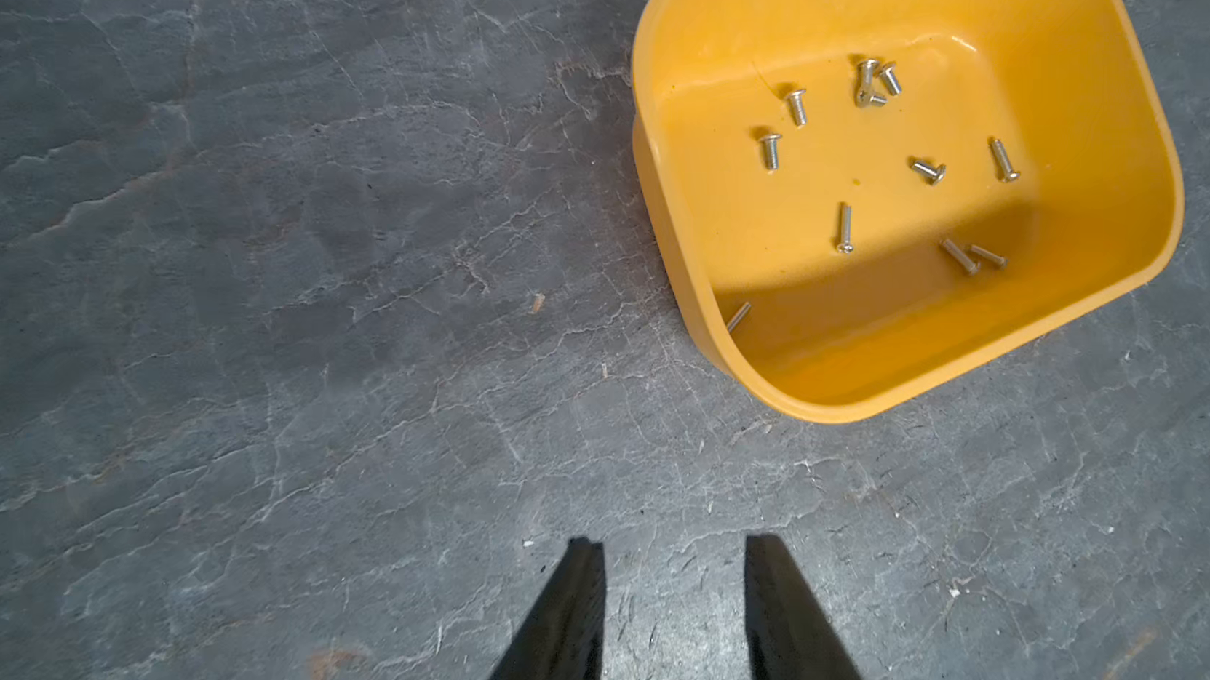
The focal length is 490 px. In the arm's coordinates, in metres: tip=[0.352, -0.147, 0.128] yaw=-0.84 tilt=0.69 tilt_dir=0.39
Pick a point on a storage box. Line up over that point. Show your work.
Storage box: pixel (1081, 95)
Going straight down, the gripper lands at: (592, 471)
Error right in the picture ≈ 0.242 m
Error up in the picture ≈ 0.171 m
Picture right, in the arm's axes = (cos(yaw), sin(yaw)) = (cos(-0.84), sin(-0.84)) = (0.667, -0.745)
Picture up, in the arm's axes = (-sin(yaw), cos(yaw)) = (0.745, 0.667)
Move = error right × picture right + error up × picture up = 0.242 × (0.667, -0.745) + 0.171 × (0.745, 0.667) = (0.289, -0.066) m
New position = tip + move = (0.352, -0.147) + (0.289, -0.066) = (0.641, -0.213) m
Length of the move = √(0.289² + (-0.066)²) = 0.296 m
Lined up before moving (within 0.02 m)? 0.296 ≥ 0.02, so no
